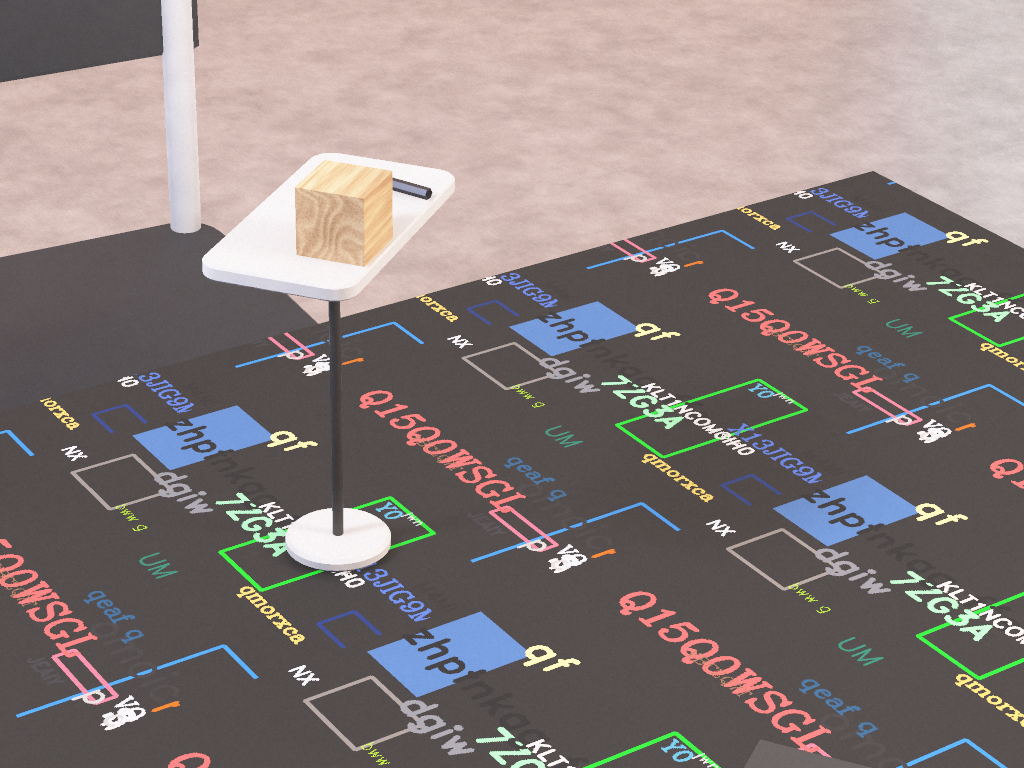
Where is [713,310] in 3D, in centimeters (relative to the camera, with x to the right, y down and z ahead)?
(13.1, -4.8, 166.4)

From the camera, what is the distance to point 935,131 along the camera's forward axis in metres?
3.804

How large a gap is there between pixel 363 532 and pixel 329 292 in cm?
20.5

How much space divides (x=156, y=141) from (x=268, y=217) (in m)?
2.459

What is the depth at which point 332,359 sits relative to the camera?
4.411 ft

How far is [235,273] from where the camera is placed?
125.1 cm

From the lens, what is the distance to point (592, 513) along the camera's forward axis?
1437mm

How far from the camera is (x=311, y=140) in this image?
3.732 m

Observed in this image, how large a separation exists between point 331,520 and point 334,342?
119mm

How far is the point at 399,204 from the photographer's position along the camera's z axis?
132.3 centimetres

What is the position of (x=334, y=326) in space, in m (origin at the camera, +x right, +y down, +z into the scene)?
(-0.092, -0.030, 1.335)

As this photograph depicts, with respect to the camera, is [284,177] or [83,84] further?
[83,84]

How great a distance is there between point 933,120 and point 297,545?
2.611 meters

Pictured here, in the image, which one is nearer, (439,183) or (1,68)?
(439,183)

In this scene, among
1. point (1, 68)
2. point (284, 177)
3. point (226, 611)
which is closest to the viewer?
point (226, 611)

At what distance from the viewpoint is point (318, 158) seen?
1374 mm

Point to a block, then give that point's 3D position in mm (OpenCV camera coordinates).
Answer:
(344,213), at (-81, -83, 1247)

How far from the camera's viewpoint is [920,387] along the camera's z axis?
1.575m
